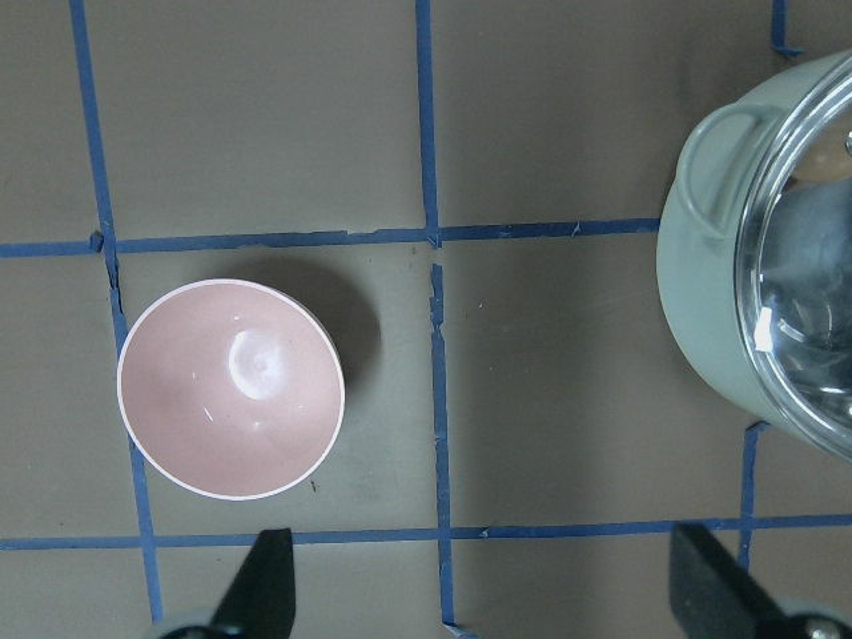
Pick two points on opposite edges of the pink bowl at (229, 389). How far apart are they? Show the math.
Real size ≈ 14.7 cm
Edges: (117, 389), (344, 389)
Size in the image = 344 − 117 = 227 px
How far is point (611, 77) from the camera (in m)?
0.43
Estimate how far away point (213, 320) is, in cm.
44.1
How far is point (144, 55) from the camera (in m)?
0.43
